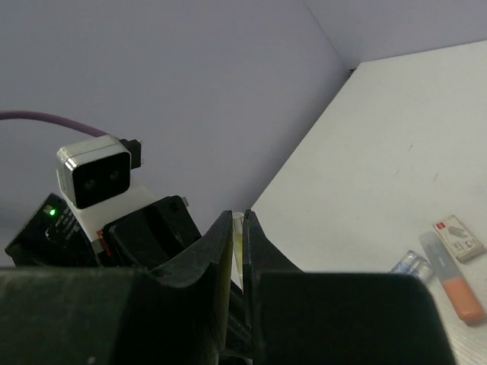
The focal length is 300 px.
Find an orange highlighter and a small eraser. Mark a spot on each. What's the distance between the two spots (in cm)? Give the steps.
Orange highlighter: pixel (467, 307), depth ≈ 31.9 cm
Small eraser: pixel (462, 243), depth ≈ 36.1 cm
Offset across the image ≈ 6.5 cm
Depth offset = 36.1 - 31.9 = 4.2 cm
Total distance = sqrt(offset across the image^2 + depth offset^2) = sqrt(6.5^2 + 4.2^2) = 7.7 cm
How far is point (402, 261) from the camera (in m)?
0.390
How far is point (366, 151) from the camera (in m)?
0.592
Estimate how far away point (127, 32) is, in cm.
58.4
